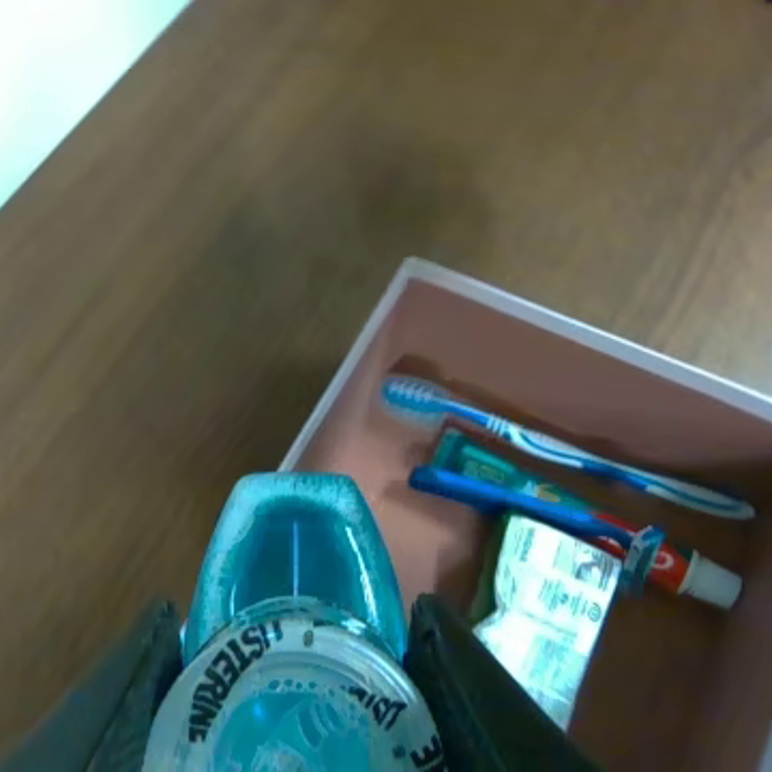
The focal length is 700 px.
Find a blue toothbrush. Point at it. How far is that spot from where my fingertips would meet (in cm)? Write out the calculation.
Where the fingertips would meet: pixel (294, 634), depth ≈ 9.5 cm
Blue toothbrush: pixel (417, 399), depth ≈ 36.0 cm
Forward = object depth − fingertip depth = 36.0 − 9.5 = 26.5 cm
Right of the fingertips ≈ 6.0 cm
Down from the fingertips ≈ -2.7 cm
Straight-line distance = √(forward² + right² + down²) = √(26.5² + 6.0² + (-2.7)²) = 27.3 cm
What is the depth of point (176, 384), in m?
0.41
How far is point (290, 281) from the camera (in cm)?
42.5
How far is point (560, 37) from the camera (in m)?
0.48
